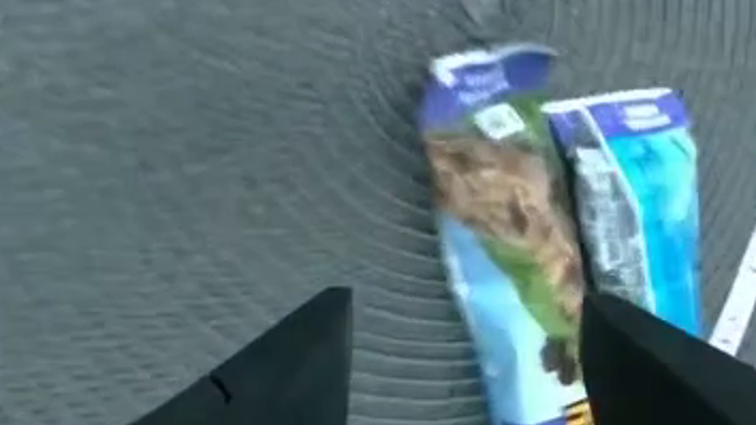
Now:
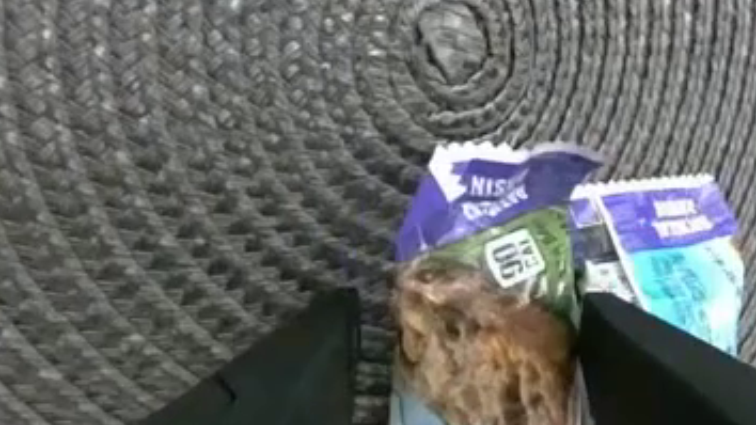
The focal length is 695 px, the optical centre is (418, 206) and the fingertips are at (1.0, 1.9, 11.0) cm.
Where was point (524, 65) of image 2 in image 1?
[531, 17]
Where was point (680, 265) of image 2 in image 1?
[646, 147]
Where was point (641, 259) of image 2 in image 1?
[616, 144]
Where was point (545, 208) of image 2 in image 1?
[523, 92]
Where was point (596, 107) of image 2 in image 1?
[582, 43]
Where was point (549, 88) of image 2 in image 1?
[548, 31]
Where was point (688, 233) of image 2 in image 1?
[653, 126]
